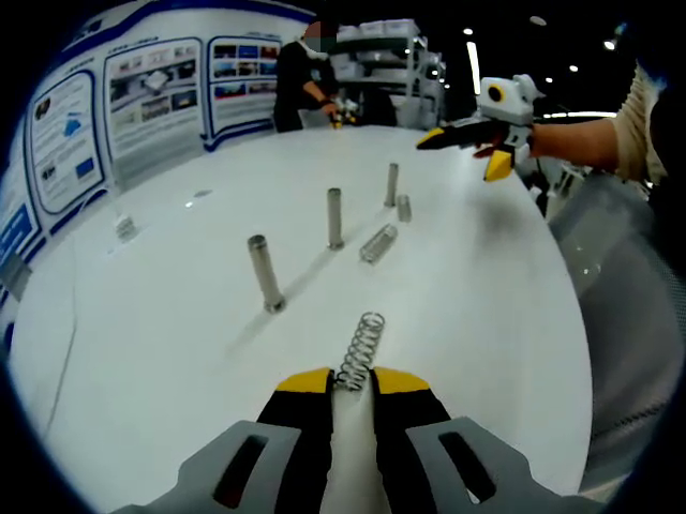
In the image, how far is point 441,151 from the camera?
723 mm

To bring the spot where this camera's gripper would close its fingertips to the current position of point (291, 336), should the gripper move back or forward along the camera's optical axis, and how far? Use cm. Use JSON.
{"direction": "forward", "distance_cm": 2.7}

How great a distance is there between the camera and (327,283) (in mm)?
183

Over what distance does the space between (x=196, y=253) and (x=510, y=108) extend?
42.4 centimetres

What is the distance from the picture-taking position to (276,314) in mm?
157

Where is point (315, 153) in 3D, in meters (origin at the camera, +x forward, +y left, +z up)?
(0.580, 0.087, 0.302)

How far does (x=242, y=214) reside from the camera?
28.1cm

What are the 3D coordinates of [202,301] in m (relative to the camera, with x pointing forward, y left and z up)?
(0.161, 0.121, -0.033)

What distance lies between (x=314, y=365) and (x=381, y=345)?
0.144 ft

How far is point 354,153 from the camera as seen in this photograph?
0.58 meters

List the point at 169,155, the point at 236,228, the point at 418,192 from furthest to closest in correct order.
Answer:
the point at 169,155 > the point at 418,192 > the point at 236,228

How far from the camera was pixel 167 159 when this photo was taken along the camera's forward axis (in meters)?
0.65

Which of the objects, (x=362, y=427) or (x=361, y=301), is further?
(x=361, y=301)

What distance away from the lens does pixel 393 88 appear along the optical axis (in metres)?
2.12

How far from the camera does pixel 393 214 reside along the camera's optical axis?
0.28 meters

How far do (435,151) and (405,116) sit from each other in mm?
1708

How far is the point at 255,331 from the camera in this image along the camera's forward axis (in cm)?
14.4

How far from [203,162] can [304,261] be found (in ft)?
2.47

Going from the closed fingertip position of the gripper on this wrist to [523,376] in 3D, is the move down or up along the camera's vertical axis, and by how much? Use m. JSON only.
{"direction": "down", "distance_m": 0.021}

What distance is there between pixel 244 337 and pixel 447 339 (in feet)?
0.46

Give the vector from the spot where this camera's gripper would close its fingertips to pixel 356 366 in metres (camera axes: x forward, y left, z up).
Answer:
(0.003, -0.002, -0.001)

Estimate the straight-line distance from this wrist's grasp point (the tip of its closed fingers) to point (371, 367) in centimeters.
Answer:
1.6

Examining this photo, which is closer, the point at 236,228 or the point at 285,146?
the point at 236,228

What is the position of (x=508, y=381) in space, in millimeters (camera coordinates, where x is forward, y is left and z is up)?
(107, -107, -79)

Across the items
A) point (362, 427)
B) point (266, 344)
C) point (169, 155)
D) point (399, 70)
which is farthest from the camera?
point (399, 70)

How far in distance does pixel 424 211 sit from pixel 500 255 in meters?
0.12
